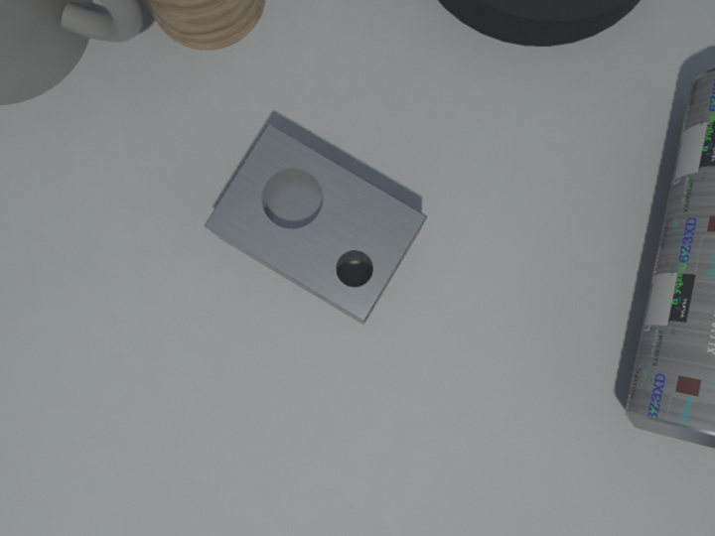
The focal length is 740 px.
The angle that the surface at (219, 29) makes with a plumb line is 0 degrees.
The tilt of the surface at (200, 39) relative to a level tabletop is 90 degrees.
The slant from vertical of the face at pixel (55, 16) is 1 degree.
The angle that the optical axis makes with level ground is 84 degrees.
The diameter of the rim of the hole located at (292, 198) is 2 centimetres.
